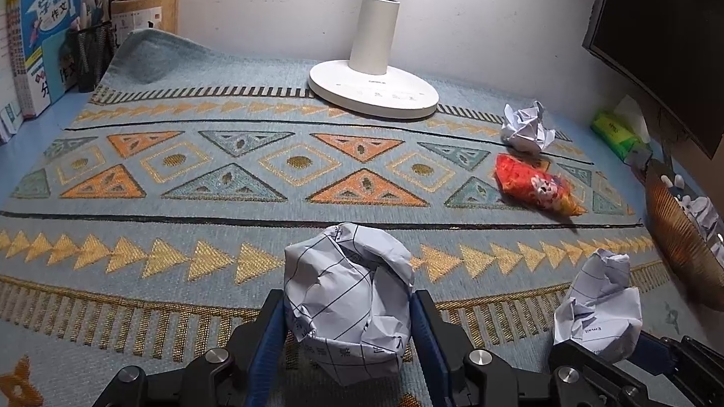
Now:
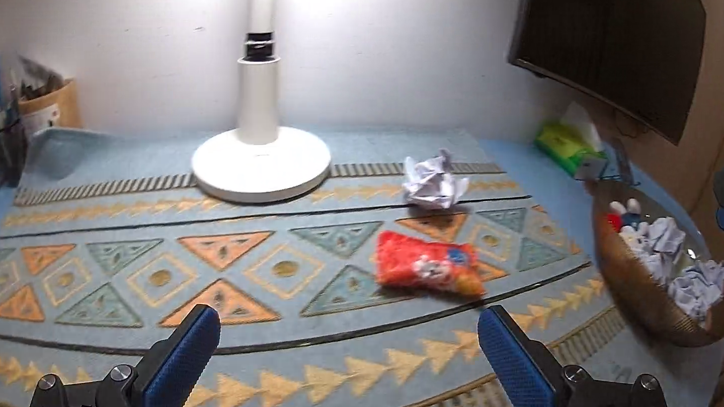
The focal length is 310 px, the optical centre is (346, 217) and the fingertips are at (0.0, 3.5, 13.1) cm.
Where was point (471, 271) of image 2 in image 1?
[569, 195]
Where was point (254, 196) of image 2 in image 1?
[380, 111]
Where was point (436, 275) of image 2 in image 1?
[547, 191]
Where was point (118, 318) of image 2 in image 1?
[253, 193]
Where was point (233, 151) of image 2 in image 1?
[349, 74]
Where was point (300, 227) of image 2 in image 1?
[425, 142]
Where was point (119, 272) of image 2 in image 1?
[246, 155]
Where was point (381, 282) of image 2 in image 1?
[505, 191]
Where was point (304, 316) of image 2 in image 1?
[448, 207]
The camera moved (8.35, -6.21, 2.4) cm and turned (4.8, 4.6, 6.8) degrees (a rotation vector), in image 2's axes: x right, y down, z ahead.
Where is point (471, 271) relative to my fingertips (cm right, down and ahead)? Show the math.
Match in image 1: (569, 195)
Lens distortion: too large to triangulate
Depth ≈ 21.4 cm
Right of the camera ≈ 9.2 cm
Down from the camera ≈ 4.0 cm
From the fingertips = (right, down, depth) - fingertips = (9.2, 4.0, 21.4) - (0.0, 3.5, 13.1) = (9.2, 0.5, 8.3) cm
Would closing now pinch that exact spot? no
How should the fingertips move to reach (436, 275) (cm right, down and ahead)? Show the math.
Match in image 1: (547, 191)
Lens distortion: too large to triangulate
Depth ≈ 20.8 cm
Right of the camera ≈ 6.3 cm
Down from the camera ≈ 4.1 cm
From the fingertips = (right, down, depth) - fingertips = (6.3, 4.1, 20.8) - (0.0, 3.5, 13.1) = (6.3, 0.6, 7.7) cm
Would closing now pinch that exact spot? no
